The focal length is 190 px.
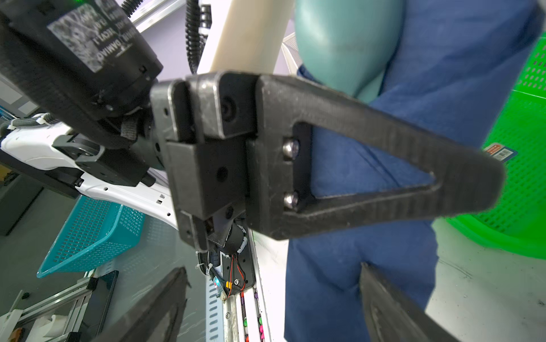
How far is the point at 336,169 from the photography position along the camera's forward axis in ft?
0.269

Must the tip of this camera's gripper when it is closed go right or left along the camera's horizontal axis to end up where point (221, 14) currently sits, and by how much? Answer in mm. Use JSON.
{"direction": "left", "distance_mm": 18}

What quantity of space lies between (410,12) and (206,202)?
0.095 m

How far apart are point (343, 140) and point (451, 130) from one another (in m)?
0.033

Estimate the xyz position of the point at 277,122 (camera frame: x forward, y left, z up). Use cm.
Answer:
(7.2, -0.3, 1.5)

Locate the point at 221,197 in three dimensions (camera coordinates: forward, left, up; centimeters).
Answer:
(7.6, 1.9, -1.2)

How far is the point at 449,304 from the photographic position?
0.267m

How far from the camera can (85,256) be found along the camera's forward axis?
20.38 inches

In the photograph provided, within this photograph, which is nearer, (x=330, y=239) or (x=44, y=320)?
(x=330, y=239)

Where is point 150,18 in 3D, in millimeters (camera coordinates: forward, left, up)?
(387, 243, 279)

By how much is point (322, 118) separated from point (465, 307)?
14.56 inches

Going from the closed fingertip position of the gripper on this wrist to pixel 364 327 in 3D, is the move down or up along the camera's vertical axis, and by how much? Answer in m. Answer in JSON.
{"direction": "down", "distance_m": 0.020}

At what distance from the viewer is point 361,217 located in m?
0.074

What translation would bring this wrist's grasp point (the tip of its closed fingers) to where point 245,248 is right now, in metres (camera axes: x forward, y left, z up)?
(0.337, 0.054, -0.123)

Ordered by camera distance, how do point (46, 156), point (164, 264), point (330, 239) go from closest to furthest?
point (330, 239) < point (46, 156) < point (164, 264)

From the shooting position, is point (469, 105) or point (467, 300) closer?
point (469, 105)

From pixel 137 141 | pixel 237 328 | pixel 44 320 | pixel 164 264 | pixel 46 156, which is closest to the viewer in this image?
pixel 137 141

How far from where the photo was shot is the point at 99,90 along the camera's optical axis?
10.1cm

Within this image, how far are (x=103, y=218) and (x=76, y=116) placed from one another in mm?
835

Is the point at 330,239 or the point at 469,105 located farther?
the point at 330,239

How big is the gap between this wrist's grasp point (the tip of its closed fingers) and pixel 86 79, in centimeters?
12.9

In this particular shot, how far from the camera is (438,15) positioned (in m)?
0.060

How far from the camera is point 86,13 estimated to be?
0.296 feet

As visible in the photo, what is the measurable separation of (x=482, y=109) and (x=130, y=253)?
0.764 meters

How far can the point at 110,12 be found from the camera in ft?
0.321

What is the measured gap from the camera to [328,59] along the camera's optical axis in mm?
69

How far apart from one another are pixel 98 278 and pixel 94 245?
0.147 m
